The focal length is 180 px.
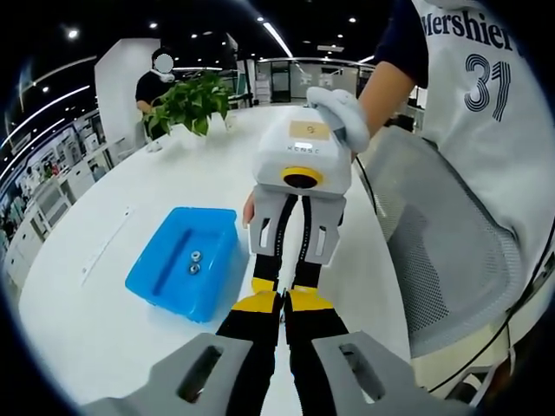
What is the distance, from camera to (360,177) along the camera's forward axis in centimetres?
44.5

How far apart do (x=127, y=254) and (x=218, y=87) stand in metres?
0.671

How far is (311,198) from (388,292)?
0.177 metres

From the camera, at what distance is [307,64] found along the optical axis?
480.5 cm

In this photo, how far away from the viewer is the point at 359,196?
1.240 feet

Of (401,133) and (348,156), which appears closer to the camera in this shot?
(348,156)

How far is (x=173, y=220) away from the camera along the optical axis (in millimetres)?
274

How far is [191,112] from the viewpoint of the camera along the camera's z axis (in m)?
0.554

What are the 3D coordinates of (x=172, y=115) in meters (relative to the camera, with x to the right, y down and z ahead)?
(-0.409, -0.352, 0.533)

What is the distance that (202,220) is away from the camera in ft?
0.936

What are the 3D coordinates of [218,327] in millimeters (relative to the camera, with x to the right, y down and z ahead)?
(-76, 142, 178)

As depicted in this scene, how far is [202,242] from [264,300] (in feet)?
0.737

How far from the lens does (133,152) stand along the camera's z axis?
5.630 feet

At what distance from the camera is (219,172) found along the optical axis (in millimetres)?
492

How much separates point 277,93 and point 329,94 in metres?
6.858

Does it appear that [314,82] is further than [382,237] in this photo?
Yes

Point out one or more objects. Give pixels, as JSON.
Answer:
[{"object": "mesh office chair", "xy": [434, 234]}]
